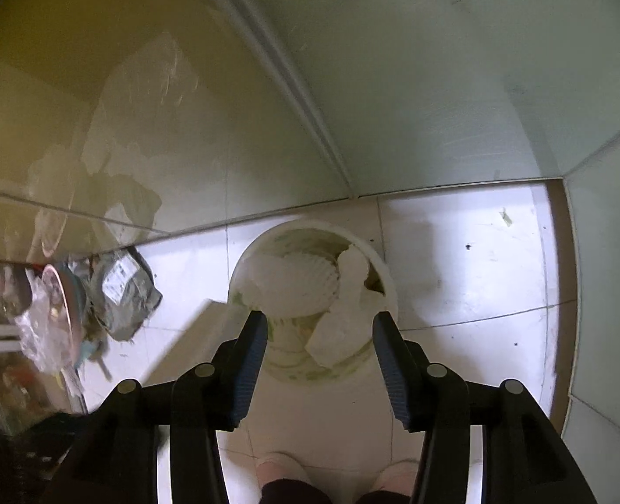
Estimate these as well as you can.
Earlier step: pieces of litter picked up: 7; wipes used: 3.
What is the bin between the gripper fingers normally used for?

Holding rubbish

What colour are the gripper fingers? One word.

Black

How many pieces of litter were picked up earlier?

Earlier, 7 pieces of litter were picked up.

How far away from the viewer does the floor near [478, 278] sit?

roughly 0.367 metres

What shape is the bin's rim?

The bin's rim is round.

